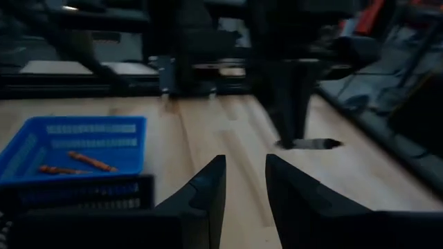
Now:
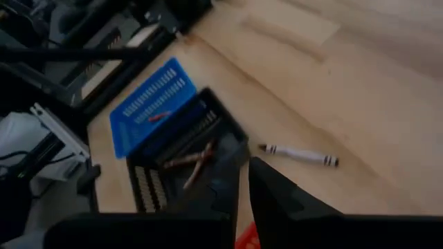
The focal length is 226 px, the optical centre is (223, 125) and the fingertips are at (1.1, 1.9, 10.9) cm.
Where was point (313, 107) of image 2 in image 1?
out of view
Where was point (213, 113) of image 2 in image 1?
[138, 202]
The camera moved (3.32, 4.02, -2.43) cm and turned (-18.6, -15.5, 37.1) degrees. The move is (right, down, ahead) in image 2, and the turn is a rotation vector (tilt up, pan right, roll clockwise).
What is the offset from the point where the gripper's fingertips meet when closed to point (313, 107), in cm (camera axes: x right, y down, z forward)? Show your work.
Same point in image 1: out of view, so can't triangulate
Estimated depth ≈ 27.0 cm
Right of the camera = (x − centre x) × depth / focal length = (313 − 223) × 27.0 / 226 = 10.8 cm
Down from the camera = (y − centre y) × depth / focal length = (107 − 125) × 27.0 / 226 = -2.2 cm
From the fingertips = (right, down, depth) − fingertips = (10.8, -2.2, 27.0) − (1.1, 1.9, 10.9) = (9.7, -4.1, 16.1) cm
Between the fingers? no
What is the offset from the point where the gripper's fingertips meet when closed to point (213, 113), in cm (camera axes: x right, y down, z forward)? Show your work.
Same point in image 1: (138, 202)
Lens distortion: small
With the camera's turn undone = (138, 202) rotated by (18.6, 15.5, -37.1) degrees = (237, 142)
Disparity in y = 142 − 113 = 29 px
Pixels from centre = 142 − 125 = 17 px
Depth = (focal length × move down − pixels from centre × move ahead) / disparity = (226 × 4.02 − 17 × (-2.43)) / 29 = (908.52 − (-41.31)) / 29 = 949.83 / 29 = 32.8 cm
Right of the camera = (x − centre x) × depth / focal length = (213 − 223) × 32.8 / 226 = -1.5 cm
Down from the camera = (y − centre y) × depth / focal length = (113 − 125) × 32.8 / 226 = -1.7 cm
From the fingertips = (right, down, depth) − fingertips = (-1.5, -1.7, 32.8) − (1.1, 1.9, 10.9) = (-2.6, -3.6, 21.9) cm
Between the fingers? no
